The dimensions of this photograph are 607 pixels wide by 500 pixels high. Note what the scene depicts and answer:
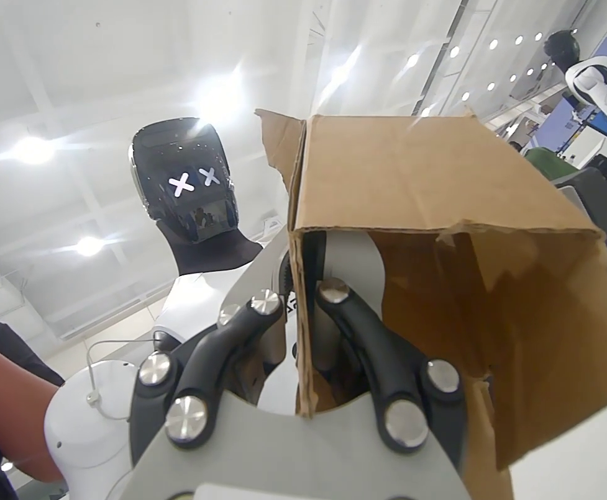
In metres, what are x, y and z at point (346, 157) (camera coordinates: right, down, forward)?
(0.016, -0.034, 0.107)

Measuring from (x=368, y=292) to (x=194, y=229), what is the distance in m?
0.44

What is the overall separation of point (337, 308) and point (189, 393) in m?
0.04

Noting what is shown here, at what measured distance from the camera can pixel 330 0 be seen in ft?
10.96

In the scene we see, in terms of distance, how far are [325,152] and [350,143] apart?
0.01 metres

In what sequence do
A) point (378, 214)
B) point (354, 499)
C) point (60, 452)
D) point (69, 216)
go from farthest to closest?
1. point (69, 216)
2. point (60, 452)
3. point (378, 214)
4. point (354, 499)

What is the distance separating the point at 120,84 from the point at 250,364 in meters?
4.02

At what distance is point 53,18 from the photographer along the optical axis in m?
2.33

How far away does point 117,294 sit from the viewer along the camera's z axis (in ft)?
15.15

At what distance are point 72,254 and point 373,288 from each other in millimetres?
4949

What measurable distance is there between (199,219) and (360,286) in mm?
434

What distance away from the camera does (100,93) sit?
296.5 centimetres

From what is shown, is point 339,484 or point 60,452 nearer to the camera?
point 339,484

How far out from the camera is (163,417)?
0.07 meters

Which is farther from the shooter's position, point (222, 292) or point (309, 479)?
point (222, 292)

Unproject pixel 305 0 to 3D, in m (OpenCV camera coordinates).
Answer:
(0.048, -2.991, 3.235)

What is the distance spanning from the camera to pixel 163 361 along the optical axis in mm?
76

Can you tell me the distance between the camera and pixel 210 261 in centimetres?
48.0

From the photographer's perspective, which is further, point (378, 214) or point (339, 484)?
point (378, 214)

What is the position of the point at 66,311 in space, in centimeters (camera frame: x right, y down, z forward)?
(-363.1, 95.9, 434.7)

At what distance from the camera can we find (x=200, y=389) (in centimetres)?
6.8

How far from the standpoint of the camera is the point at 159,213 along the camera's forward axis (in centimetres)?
46.8

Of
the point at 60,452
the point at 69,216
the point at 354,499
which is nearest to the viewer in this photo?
the point at 354,499
